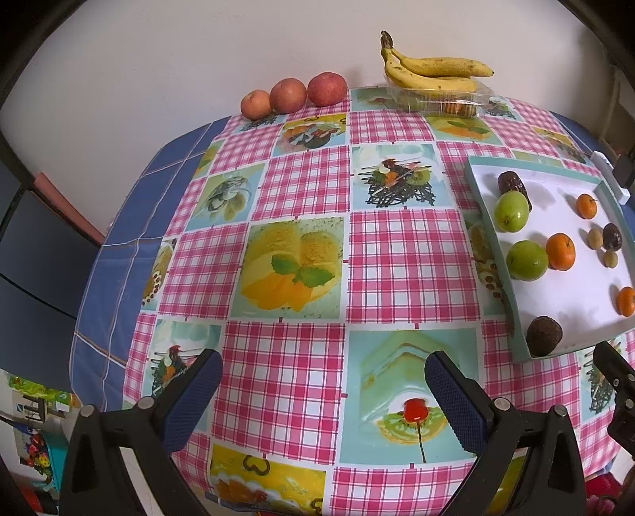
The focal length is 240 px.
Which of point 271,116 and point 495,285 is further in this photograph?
point 271,116

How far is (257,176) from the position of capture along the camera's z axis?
32.8cm

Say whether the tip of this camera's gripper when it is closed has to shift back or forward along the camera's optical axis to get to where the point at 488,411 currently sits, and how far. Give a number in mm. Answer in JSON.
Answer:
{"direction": "back", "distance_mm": 73}

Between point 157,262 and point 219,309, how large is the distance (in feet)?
0.53

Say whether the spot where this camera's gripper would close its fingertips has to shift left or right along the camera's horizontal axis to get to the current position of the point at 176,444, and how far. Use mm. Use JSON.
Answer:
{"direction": "left", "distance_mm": 48}

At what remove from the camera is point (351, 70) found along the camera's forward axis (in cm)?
37.6

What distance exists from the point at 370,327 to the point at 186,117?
2.280 feet

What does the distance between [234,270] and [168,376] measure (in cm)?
14.9

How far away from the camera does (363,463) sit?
0.495ft

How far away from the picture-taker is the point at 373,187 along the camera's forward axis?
0.27 meters

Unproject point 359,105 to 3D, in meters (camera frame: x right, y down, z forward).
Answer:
(0.072, -0.326, 0.371)

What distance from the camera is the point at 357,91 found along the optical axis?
1.314 feet

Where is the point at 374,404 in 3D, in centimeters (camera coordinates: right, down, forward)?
(4.2, 9.9, 17.3)

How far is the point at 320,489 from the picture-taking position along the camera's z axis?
146 millimetres

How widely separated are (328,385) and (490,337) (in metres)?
0.15

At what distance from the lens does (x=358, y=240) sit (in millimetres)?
243

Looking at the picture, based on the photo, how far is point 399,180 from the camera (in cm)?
26.6

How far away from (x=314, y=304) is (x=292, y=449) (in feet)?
0.44

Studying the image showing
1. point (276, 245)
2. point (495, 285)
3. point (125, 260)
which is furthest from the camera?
point (125, 260)

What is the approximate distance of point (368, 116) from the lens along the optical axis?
13.31 inches

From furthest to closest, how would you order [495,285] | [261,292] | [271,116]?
[271,116]
[261,292]
[495,285]

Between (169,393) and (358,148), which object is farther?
(358,148)

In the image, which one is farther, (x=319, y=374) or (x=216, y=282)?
(x=216, y=282)

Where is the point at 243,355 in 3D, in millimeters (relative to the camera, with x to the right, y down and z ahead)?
(-75, 73, 218)

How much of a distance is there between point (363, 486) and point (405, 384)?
0.309 feet

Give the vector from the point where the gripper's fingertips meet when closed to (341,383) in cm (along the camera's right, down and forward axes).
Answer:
(1.7, 5.1, 5.7)

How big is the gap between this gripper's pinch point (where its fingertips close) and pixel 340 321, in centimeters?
8.3
